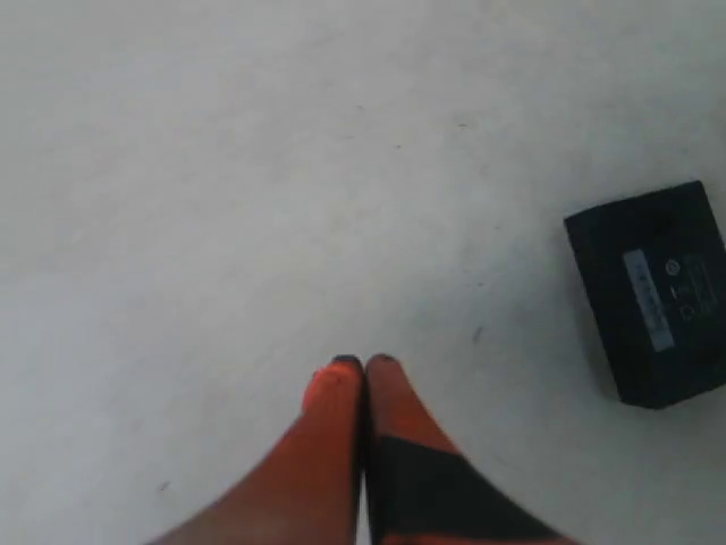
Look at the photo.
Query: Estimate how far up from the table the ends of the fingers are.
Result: 0.105 metres.
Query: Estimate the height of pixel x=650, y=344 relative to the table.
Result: 0.026 metres.
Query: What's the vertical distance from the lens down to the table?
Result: 0.227 metres.
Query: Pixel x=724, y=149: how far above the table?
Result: 0.000 metres.
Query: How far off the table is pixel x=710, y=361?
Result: 0.027 metres.
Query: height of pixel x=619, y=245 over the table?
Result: 0.027 metres.
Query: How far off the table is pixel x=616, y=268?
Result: 0.026 metres.
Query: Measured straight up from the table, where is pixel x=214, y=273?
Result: 0.000 metres.
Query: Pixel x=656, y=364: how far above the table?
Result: 0.026 metres.
